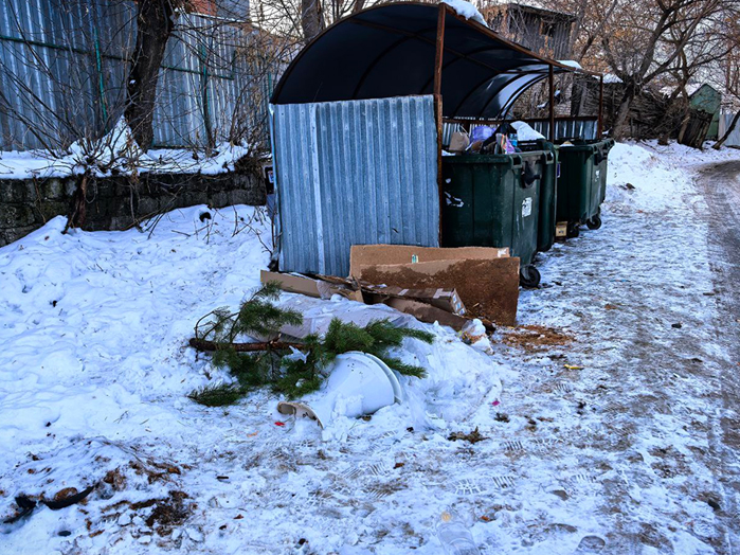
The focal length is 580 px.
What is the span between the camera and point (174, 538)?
2.44 meters

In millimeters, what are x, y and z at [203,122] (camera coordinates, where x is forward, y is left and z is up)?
(9462, 2733, 2550)

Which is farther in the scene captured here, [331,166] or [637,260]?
[637,260]

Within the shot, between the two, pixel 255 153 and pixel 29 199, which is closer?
pixel 29 199

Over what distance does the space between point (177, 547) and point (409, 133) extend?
433cm

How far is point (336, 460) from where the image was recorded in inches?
121

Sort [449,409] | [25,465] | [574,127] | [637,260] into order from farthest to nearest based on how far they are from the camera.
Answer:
[574,127]
[637,260]
[449,409]
[25,465]

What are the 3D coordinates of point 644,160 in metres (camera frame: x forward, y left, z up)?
(17.04, -8.06, 3.44)

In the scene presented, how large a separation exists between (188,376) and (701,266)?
6.14 metres

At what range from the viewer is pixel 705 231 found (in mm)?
9201

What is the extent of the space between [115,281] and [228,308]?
5.47 feet

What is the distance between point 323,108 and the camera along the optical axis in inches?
235

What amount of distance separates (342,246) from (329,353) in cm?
266

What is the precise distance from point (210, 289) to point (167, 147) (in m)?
4.08

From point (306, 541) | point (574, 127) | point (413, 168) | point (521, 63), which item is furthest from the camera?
point (574, 127)

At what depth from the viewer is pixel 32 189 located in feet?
19.3

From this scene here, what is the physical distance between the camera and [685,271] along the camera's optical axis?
6.81 metres

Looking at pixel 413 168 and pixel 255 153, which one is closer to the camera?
pixel 413 168

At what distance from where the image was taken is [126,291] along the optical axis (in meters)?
5.40

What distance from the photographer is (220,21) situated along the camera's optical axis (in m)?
9.43

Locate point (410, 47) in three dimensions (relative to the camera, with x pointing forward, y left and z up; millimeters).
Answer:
(7774, -541, 3101)

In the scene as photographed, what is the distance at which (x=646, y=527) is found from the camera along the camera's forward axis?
248cm

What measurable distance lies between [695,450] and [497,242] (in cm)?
314
